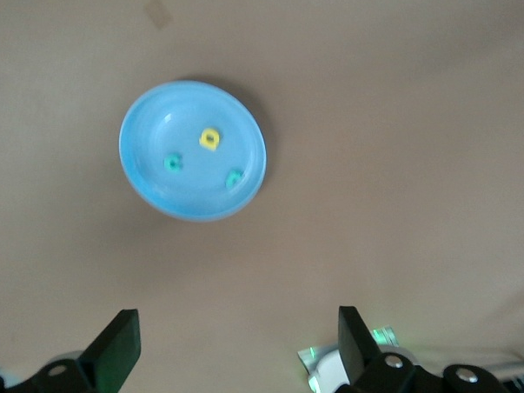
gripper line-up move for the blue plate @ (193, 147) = 86 mm to the left, 92 mm up.
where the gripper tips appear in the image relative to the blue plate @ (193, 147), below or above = Below.
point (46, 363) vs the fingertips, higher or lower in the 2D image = Lower.
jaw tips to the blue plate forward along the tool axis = 311 mm.
